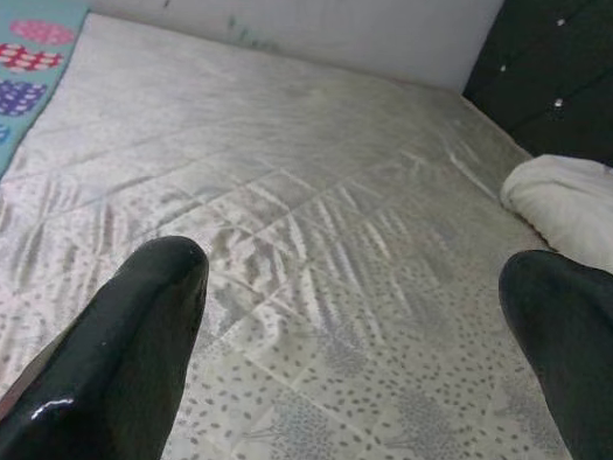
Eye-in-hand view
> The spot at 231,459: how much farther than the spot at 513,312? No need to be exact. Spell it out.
Thirty-five centimetres
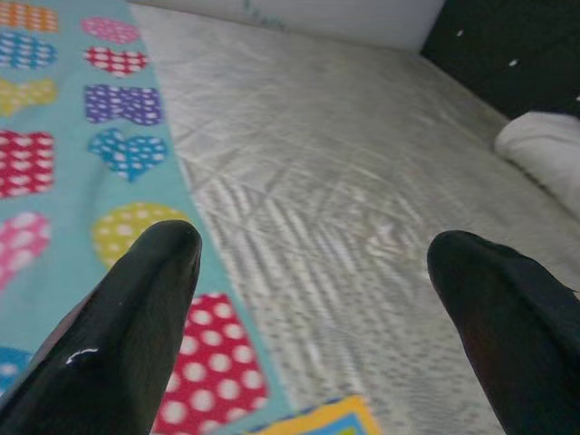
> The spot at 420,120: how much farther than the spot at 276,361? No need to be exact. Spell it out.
Seventy-one centimetres
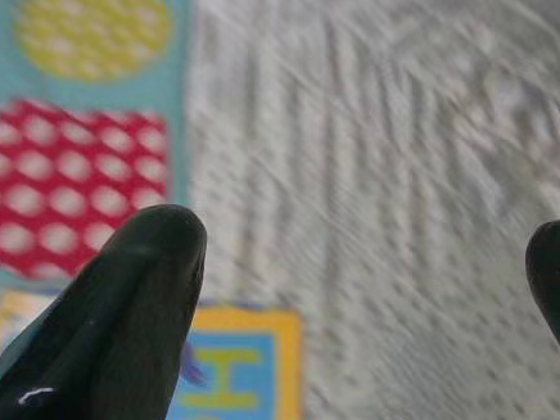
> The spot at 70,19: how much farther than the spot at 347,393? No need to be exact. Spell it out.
Fifteen centimetres
